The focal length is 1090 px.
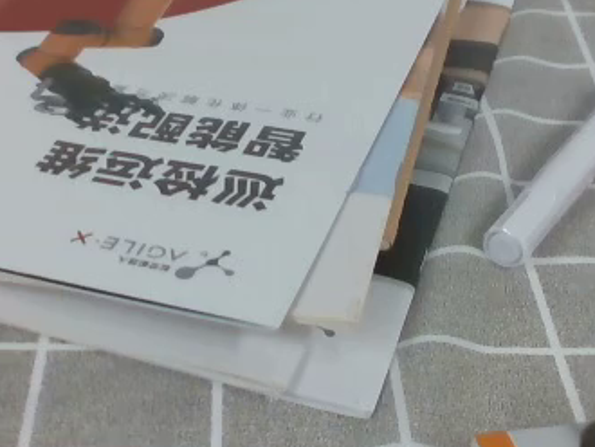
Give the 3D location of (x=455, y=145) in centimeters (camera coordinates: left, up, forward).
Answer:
(-5.5, 2.7, 38.5)

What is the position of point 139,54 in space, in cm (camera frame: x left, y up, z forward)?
(5.8, 6.2, 40.0)

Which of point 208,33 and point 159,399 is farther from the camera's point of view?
point 208,33

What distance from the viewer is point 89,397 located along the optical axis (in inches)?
11.32

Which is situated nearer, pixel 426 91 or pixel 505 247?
pixel 505 247

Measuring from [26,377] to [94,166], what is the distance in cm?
7.8

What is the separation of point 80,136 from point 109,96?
27mm

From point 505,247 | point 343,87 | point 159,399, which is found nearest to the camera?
point 159,399

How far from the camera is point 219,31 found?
0.415 m

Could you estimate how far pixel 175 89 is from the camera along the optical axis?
38.0 cm

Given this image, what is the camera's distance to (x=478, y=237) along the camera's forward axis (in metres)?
0.349

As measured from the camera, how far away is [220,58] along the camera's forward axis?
0.398 meters

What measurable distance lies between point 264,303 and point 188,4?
181mm

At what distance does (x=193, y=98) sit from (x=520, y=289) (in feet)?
0.420

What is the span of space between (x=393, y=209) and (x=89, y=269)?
9.5cm

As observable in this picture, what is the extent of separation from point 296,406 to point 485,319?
6.6 cm

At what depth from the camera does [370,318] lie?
31.1 cm

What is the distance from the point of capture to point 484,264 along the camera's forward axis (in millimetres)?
340

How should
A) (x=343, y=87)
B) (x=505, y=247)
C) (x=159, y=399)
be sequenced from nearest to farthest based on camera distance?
(x=159, y=399), (x=505, y=247), (x=343, y=87)

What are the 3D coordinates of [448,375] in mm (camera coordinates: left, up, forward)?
(-41, -42, 301)

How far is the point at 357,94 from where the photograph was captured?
37.7 centimetres

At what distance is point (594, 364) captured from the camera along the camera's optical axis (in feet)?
1.009

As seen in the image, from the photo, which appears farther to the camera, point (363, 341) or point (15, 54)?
point (15, 54)
